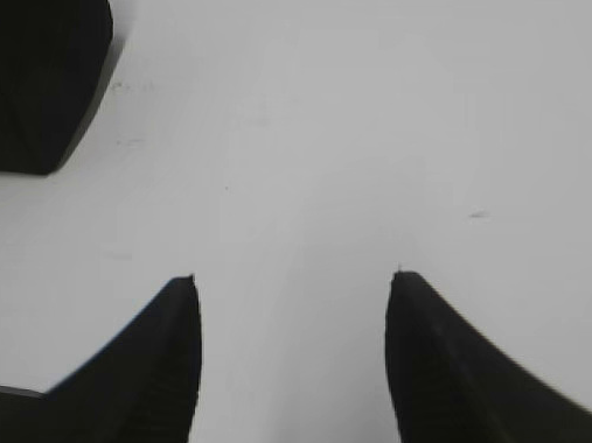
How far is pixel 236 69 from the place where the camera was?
0.456m

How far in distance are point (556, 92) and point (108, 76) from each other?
35.0cm

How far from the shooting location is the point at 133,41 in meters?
0.472

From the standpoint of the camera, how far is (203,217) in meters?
0.383

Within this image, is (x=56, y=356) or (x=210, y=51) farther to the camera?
(x=210, y=51)

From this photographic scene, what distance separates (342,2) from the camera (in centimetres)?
49.8

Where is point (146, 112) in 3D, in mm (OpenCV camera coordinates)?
(-113, -82, 432)

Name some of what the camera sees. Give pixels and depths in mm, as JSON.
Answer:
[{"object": "bag", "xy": [8, 48], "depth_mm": 335}]

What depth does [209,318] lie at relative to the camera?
346 millimetres

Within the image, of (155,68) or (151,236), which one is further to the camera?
(155,68)

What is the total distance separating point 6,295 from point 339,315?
0.664 feet

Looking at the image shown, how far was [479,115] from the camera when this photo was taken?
1.410ft

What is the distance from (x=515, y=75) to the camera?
45.2 cm

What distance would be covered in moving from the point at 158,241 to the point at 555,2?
0.397 metres

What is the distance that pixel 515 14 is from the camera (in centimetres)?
49.0

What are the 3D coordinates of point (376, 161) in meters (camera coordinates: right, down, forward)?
(0.058, -0.043, 0.408)

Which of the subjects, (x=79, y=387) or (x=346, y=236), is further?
(x=346, y=236)

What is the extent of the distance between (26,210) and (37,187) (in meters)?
0.019
